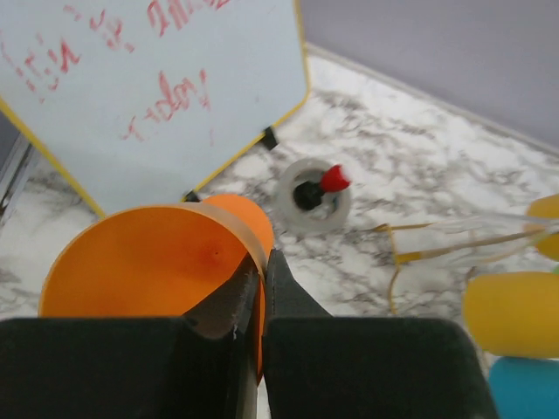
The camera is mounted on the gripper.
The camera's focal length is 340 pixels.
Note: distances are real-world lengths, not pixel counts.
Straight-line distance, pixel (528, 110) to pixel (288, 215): 54.7 centimetres.
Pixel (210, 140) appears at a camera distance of 43.2 centimetres.
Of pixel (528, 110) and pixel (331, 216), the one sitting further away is pixel (528, 110).
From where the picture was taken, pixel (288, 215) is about 46.5 centimetres away.
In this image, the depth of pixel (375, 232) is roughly 54.2 centimetres.
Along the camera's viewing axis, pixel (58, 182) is 42.3 centimetres out.
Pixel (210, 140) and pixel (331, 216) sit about 19.4 centimetres from each other.
